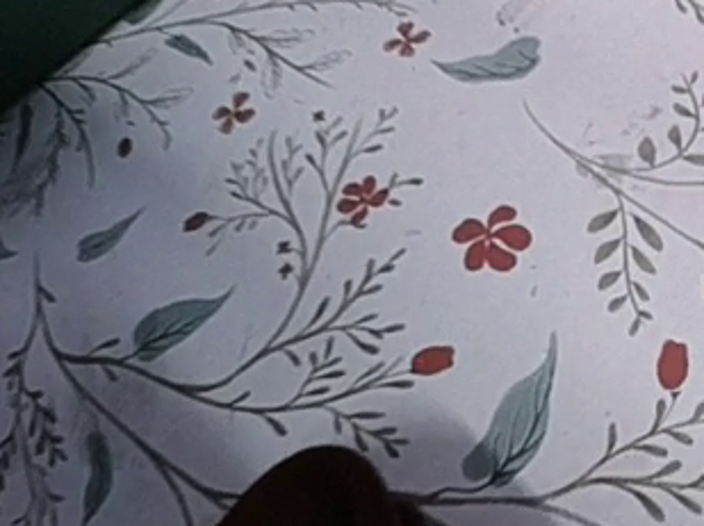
Given the point at (299, 64) and the point at (461, 149), return the one farther from the camera. Answer: The point at (299, 64).
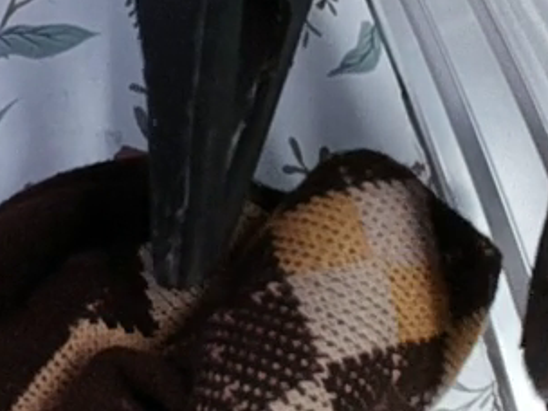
Given the point at (356, 44) and the point at (229, 172), return the one farther from the camera. Answer: The point at (356, 44).
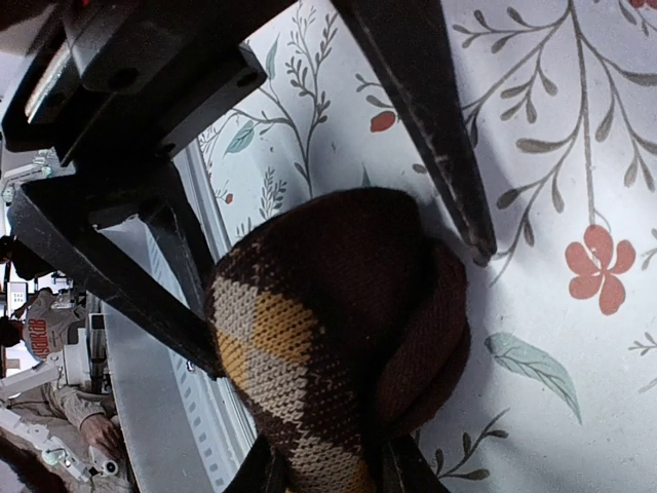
Given the point at (381, 104) and the point at (226, 269), return the one farther from the camera. Answer: The point at (381, 104).
